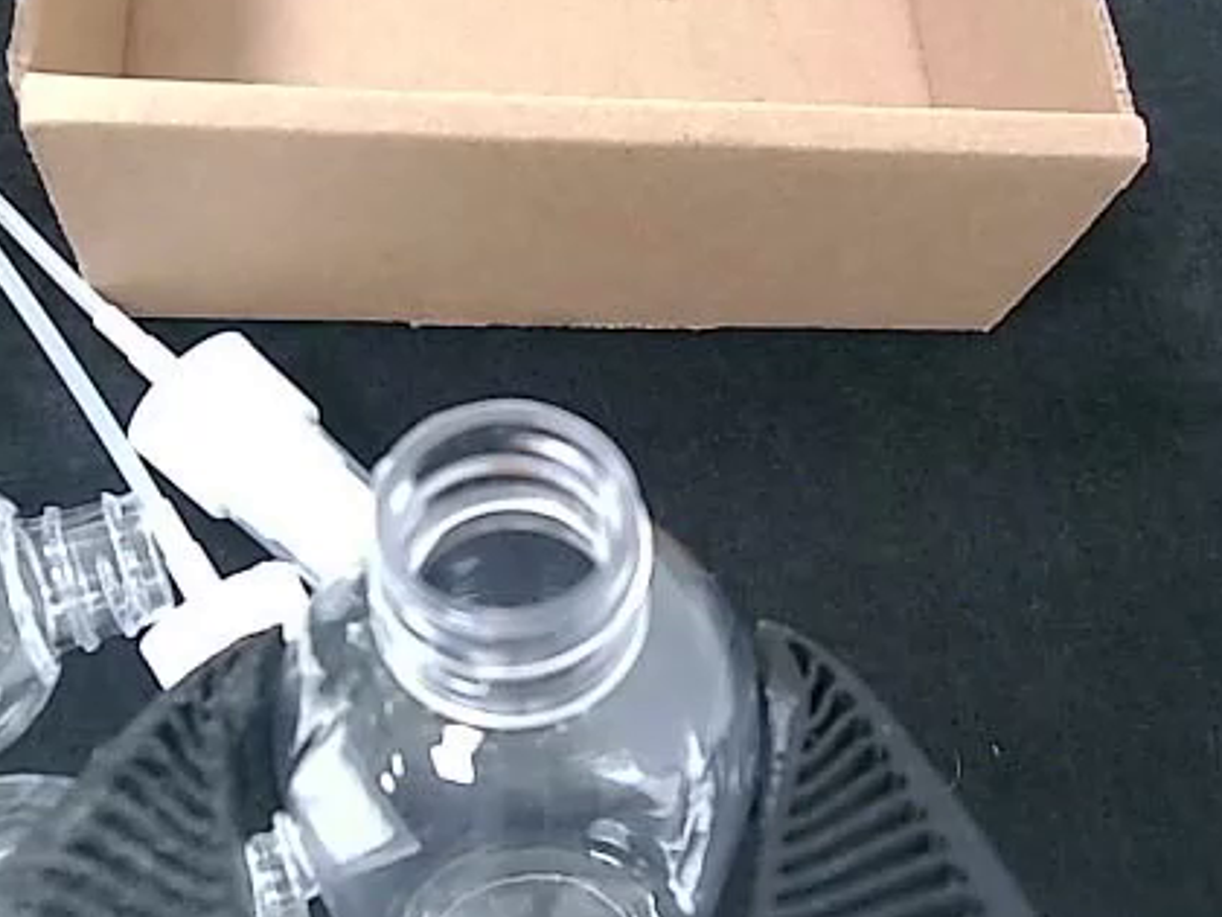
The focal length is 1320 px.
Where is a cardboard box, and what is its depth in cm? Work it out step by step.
Pixel: (580, 211)
Edge pixels: (10, 50), (1118, 50)
Size in pixels = 1118 - 10 = 1108 px
True size ≈ 14.9 cm
Depth = focal length · true size / size in pixels = 1320 · 14.9 / 1108 = 17.8 cm
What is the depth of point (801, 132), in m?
0.17
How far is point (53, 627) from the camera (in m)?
0.17
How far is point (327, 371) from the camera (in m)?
0.21
